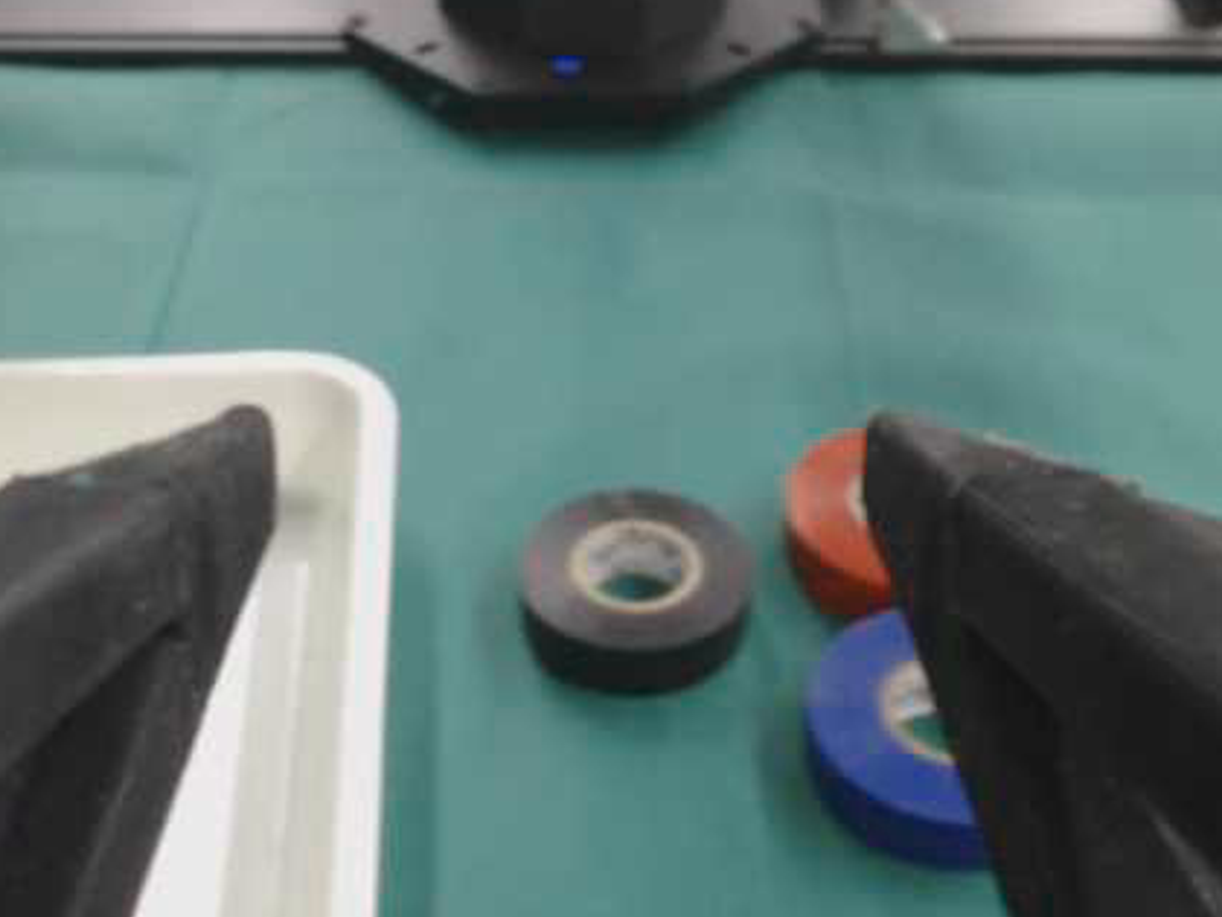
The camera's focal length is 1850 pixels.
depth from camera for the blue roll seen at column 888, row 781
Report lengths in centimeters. 46.4 cm
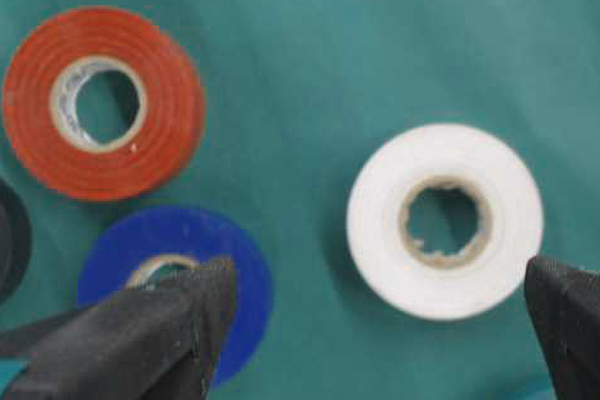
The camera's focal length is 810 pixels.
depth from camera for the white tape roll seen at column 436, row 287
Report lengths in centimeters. 31.9 cm
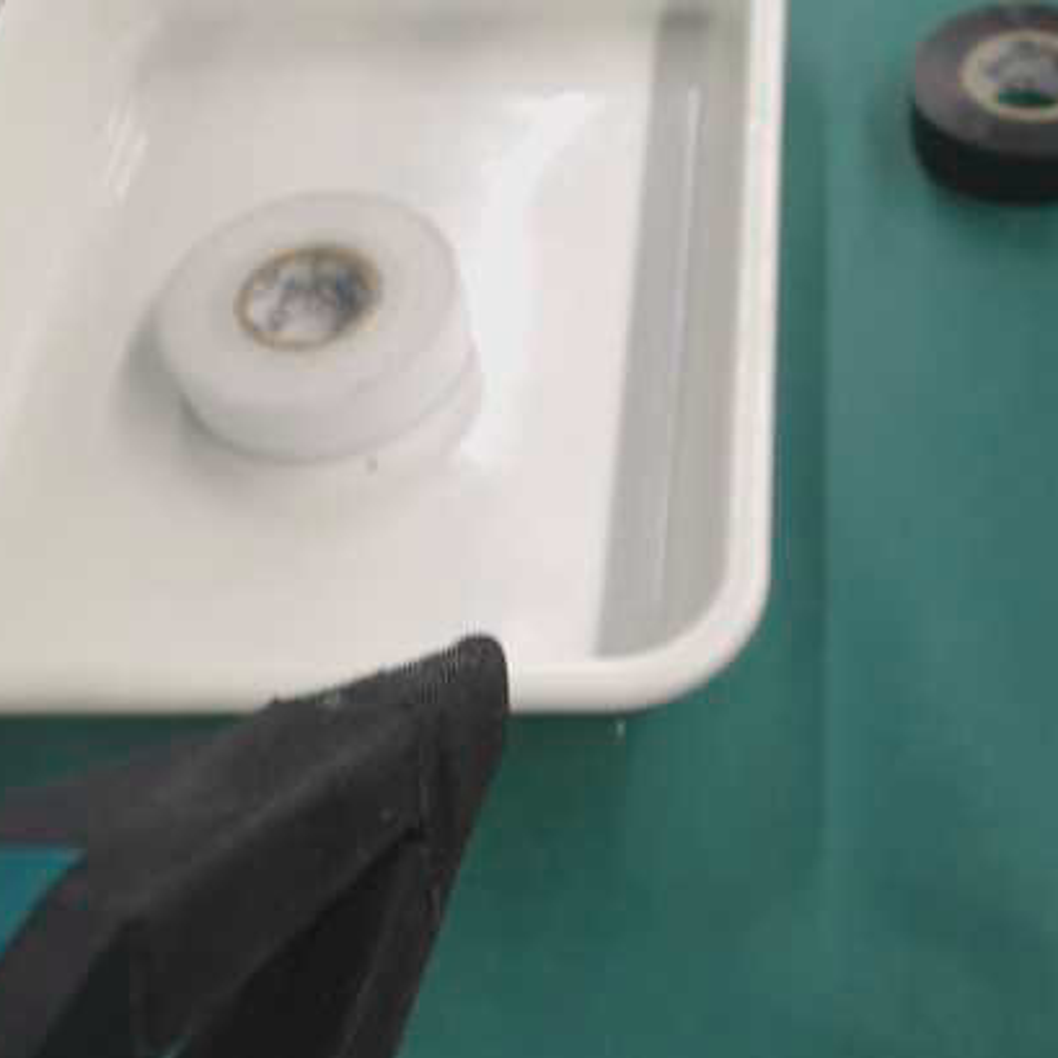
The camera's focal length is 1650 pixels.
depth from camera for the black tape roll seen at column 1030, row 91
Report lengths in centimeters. 47.3 cm
